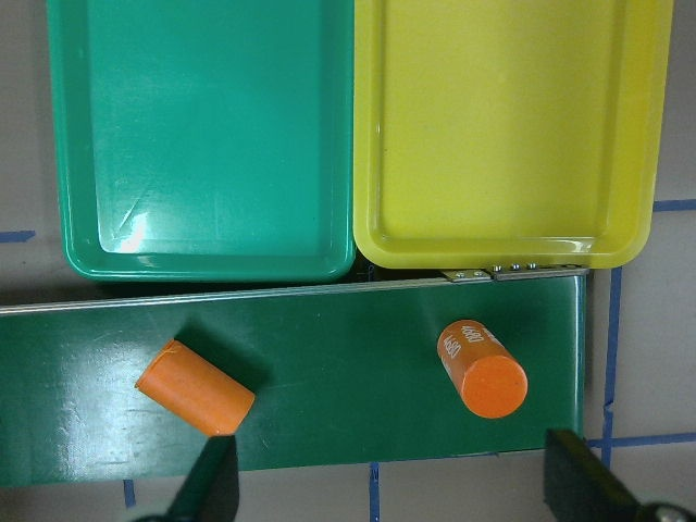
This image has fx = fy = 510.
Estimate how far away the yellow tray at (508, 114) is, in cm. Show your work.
Real size ≈ 26.3 cm
Edge pixels: (355, 134), (659, 134)
Apparent size = 659 − 355 = 304 px
Distance = focal length × real size / apparent size = 510 × 26.3 / 304 = 44.1 cm
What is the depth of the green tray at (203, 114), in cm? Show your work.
Real size ≈ 24.9 cm
Edge pixels: (56, 140), (350, 140)
Apparent size = 350 − 56 = 294 px
Distance = focal length × real size / apparent size = 510 × 24.9 / 294 = 43.2 cm
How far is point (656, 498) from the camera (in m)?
0.523
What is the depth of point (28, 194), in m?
0.450
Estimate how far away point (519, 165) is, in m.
0.463
